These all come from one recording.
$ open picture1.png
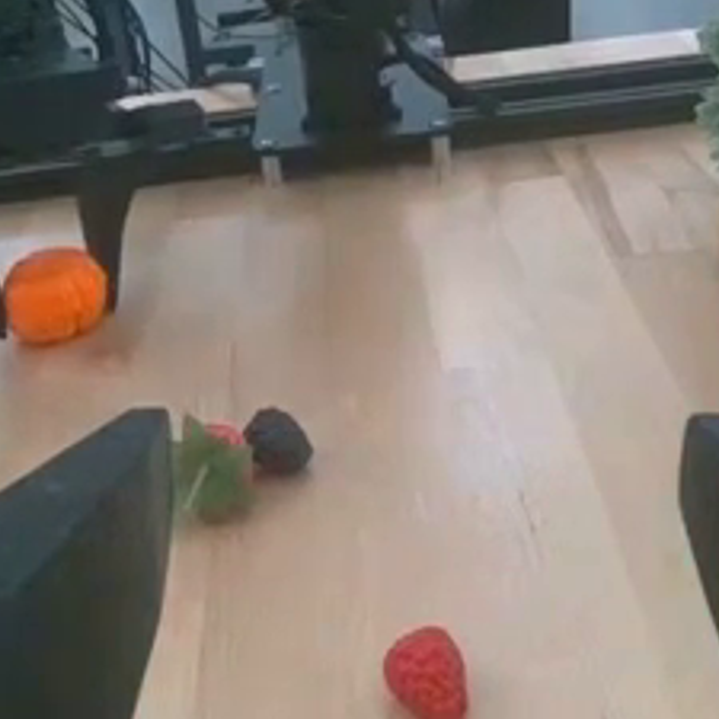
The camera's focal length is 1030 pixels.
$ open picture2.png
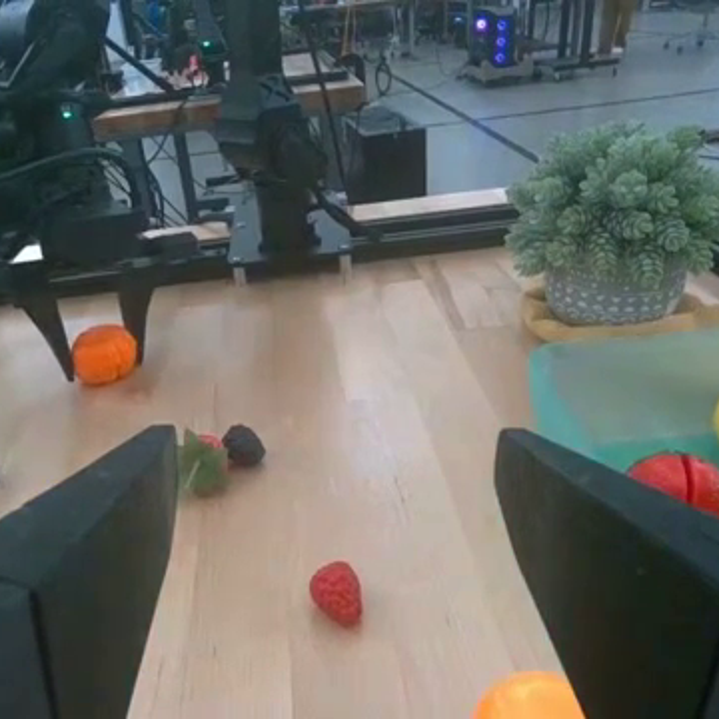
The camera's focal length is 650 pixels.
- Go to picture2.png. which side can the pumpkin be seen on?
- left
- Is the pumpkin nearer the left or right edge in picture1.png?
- left
